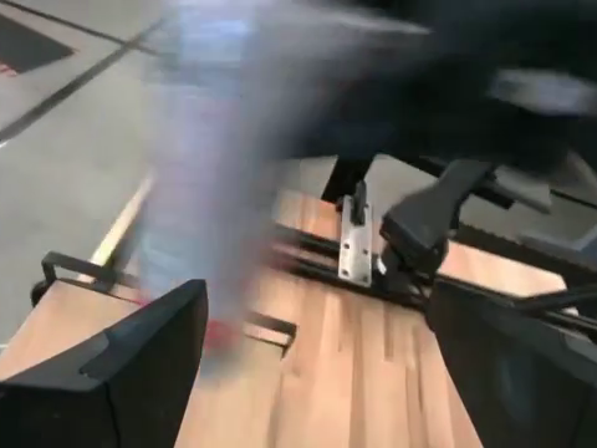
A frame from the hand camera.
- Depth reading at the point at (323, 295) (cm)?
= 57.5
- What's the depth of the point at (29, 225) in this frame (cm)?
= 146.8
- How do the point at (248, 191) and the point at (47, 159) compare, which is closer to the camera?
= point at (248, 191)
- Estimate the extra distance from the camera to the point at (90, 324) compared with the point at (183, 136). Report lengths in cm.
= 19.5
- Camera distance of the point at (315, 303) (cm)?
= 56.2
